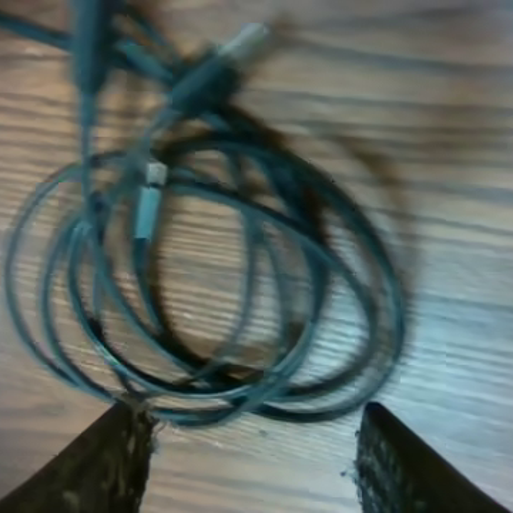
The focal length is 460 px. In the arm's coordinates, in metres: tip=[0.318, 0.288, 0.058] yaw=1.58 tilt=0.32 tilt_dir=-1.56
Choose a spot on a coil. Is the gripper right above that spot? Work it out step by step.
Coil: pixel (207, 271)
Going straight down, the gripper lands at: (323, 281)
Offset right in the image ≈ -0.042 m
Offset up in the image ≈ -0.005 m (measured parallel to the ground, though from here the point appears above the landing spot)
Image right, in the arm's axes = (cos(yaw), sin(yaw)) = (cos(1.58), sin(1.58)) = (-0.009, 1.000)
Image up, in the arm's axes = (-sin(yaw), cos(yaw)) = (-1.000, -0.009)
Move = offset right · image right + offset up · image up = -0.042 · (-0.009, 1.000) + (-0.005) · (-1.000, -0.009) = (0.005, -0.042) m
Goal = tip + move = (0.318, 0.288) + (0.005, -0.042) = (0.323, 0.246) m
Length of the move = √(0.005² + (-0.042)²) = 0.042 m
Lined up (within 0.02 m)? 0.042 ≥ 0.02, so no
